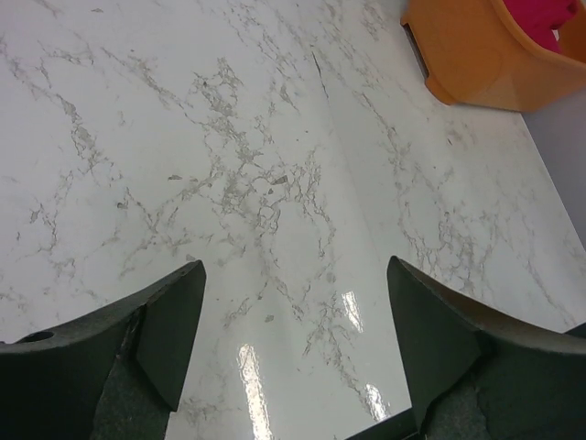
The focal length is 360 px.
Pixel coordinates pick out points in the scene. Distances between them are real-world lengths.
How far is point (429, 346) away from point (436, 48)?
660 mm

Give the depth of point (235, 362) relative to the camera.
354 mm

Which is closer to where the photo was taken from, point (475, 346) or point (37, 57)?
point (475, 346)

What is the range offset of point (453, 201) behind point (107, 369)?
507 mm

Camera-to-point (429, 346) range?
100 mm

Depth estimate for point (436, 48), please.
626 mm

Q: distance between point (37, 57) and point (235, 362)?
377 mm

